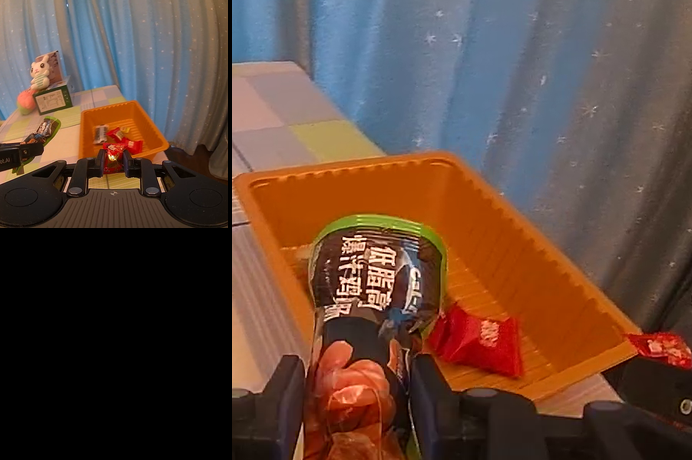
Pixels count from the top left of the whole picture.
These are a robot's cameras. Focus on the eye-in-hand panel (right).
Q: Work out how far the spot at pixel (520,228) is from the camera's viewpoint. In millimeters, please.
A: Depth: 462 millimeters.
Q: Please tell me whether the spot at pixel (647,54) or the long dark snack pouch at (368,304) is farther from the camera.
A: The more distant is the spot at pixel (647,54).
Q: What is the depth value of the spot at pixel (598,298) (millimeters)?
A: The depth is 406 millimeters.
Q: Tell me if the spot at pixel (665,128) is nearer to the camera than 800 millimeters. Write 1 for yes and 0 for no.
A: 0
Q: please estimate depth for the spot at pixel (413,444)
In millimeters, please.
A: It's roughly 132 millimeters from the lens.
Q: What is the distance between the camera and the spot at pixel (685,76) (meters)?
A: Close to 1.017 meters.
